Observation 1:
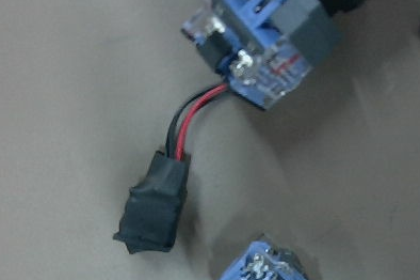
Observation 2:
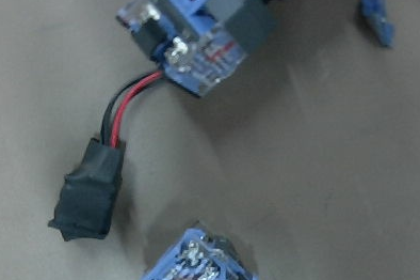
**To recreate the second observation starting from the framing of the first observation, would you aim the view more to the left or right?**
right

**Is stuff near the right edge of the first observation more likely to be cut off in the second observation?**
no

